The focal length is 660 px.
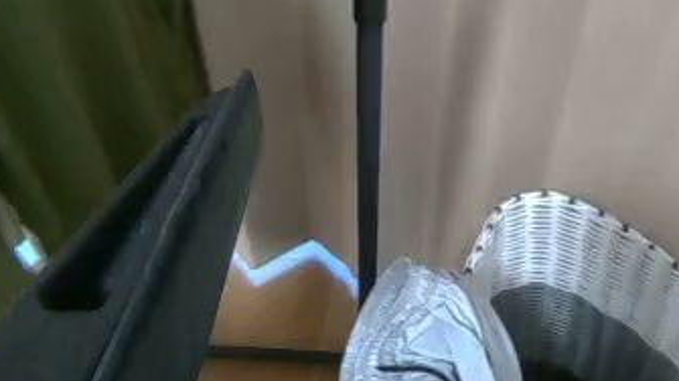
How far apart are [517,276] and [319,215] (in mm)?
422

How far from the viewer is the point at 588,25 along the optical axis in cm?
71.3

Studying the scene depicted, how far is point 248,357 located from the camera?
109.8 cm

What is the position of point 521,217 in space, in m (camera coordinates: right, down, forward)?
(0.213, 0.033, 0.749)

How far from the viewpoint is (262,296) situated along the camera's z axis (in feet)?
3.82

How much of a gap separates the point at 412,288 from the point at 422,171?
0.42 meters

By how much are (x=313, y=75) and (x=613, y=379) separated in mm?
574

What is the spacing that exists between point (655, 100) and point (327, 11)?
427 millimetres

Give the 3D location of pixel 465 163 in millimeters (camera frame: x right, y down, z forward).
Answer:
(184, -39, 937)

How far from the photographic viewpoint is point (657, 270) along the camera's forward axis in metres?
0.69

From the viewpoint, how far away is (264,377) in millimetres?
1083

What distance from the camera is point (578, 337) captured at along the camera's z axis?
87.5 cm

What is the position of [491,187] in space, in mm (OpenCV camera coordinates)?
(228, -4, 964)

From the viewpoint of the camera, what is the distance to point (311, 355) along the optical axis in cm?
109.1

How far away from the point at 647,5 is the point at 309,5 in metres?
0.39

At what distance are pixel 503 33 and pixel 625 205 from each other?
374mm

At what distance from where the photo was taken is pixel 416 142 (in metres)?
0.93

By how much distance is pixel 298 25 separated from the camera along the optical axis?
0.82 metres
